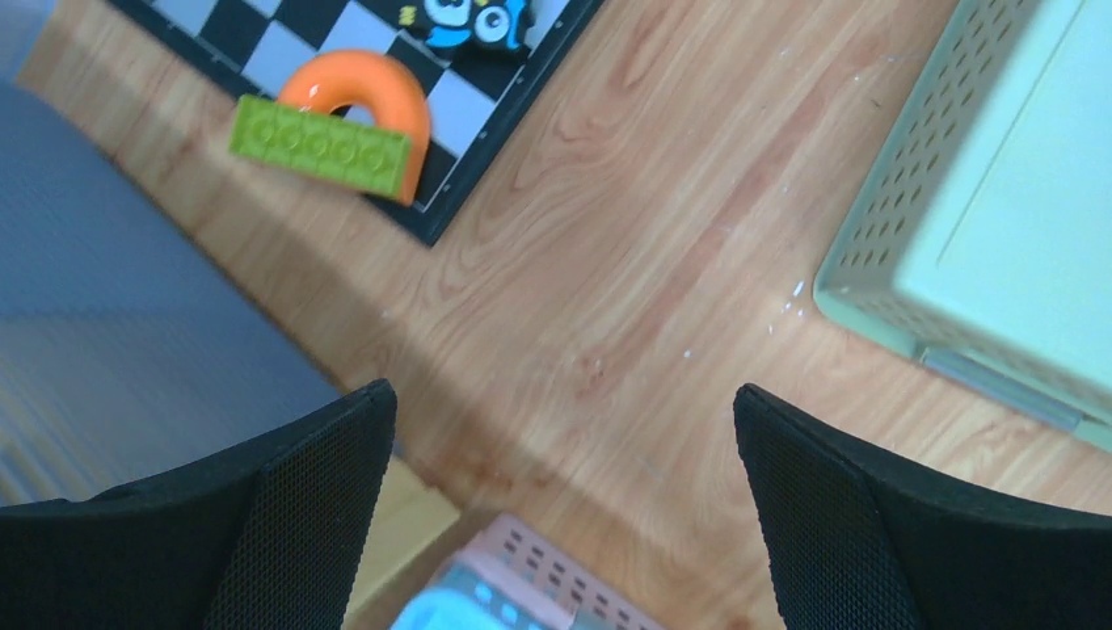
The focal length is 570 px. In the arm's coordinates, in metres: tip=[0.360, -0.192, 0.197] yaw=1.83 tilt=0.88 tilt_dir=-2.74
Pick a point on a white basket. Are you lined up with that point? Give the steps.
White basket: pixel (967, 265)
Going straight down, the gripper lands at: (621, 352)
Offset right in the image ≈ 0.144 m
Offset up in the image ≈ 0.043 m
Image right, in the arm's axes = (cos(yaw), sin(yaw)) = (cos(1.83), sin(1.83)) = (-0.256, 0.967)
Image up, in the arm's axes = (-sin(yaw), cos(yaw)) = (-0.967, -0.256)
Move = offset right × image right + offset up × image up = 0.144 × (-0.256, 0.967) + 0.043 × (-0.967, -0.256) = (-0.078, 0.128) m
Target = tip + move = (0.360, -0.192) + (-0.078, 0.128) = (0.282, -0.064) m
Distance to move = √((-0.078)² + 0.128²) = 0.150 m
Lined up (within 0.02 m)? 0.150 ≥ 0.02, so no
